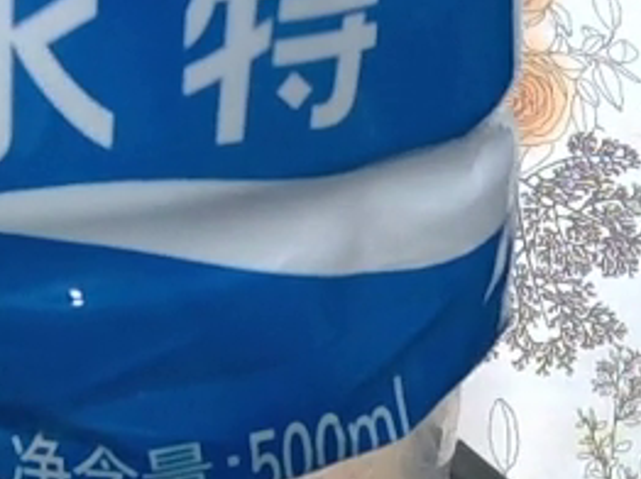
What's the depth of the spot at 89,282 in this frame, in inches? 2.4 in
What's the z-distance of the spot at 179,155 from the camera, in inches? 2.4 in
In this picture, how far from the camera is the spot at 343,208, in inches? 2.6 in
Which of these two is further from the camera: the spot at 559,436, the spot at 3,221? The spot at 559,436
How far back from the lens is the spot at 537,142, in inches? 12.2 in
